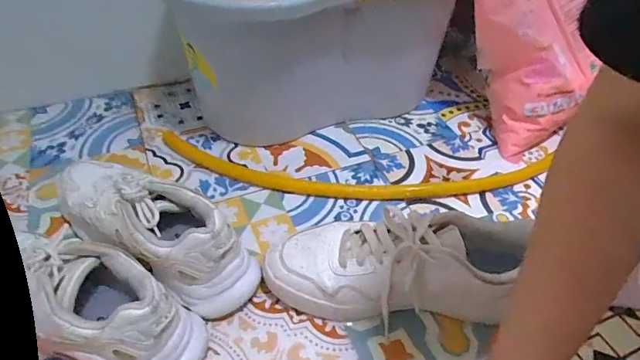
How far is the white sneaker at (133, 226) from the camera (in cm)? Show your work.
Edges: (67, 168), (255, 292)
Actual span parallel to the image plane: about 24.9 cm
Span in the image = sqrt((255 - 67)^2 + (292 - 168)^2) = 225 px
Focal length: about 450 px
Distance from the camera = focal length * actual span / span in the image = 450 * 24.9 / 225 = 49.8 cm
